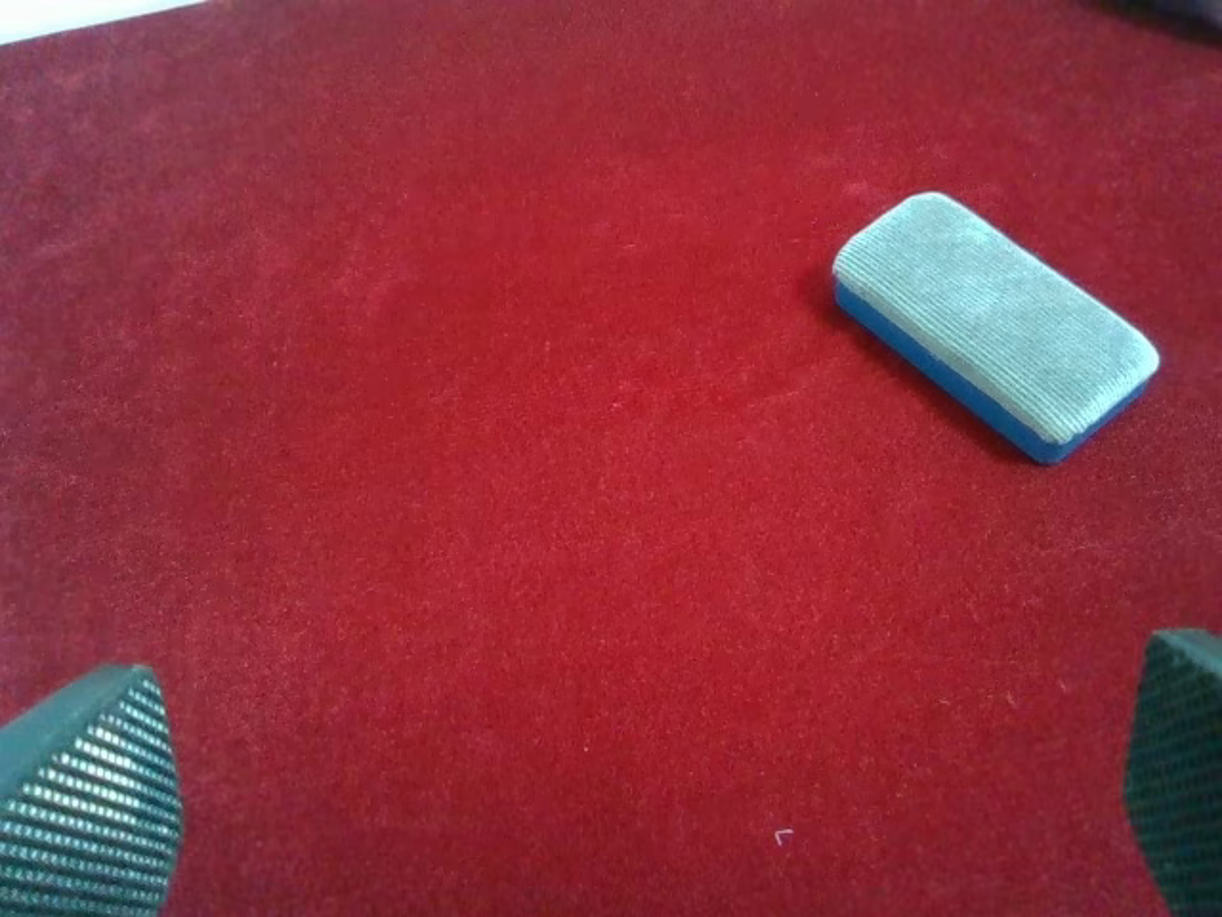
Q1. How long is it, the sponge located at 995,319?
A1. approximately 11.3 cm

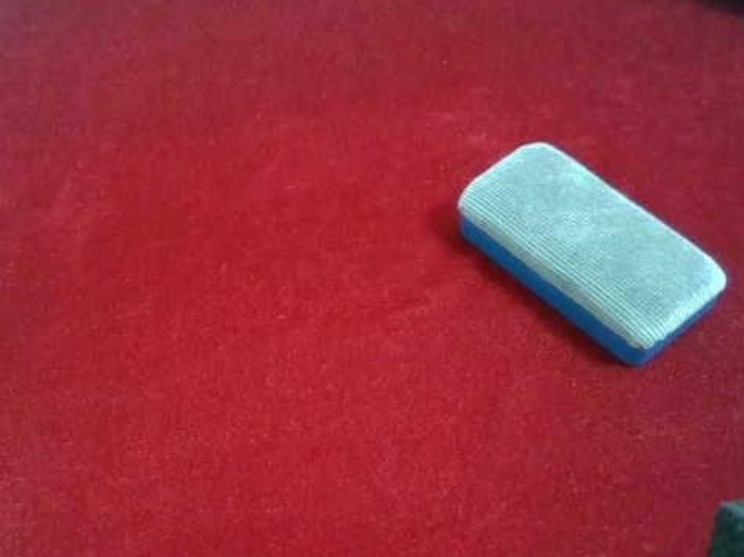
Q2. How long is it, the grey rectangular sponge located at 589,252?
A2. approximately 11.3 cm

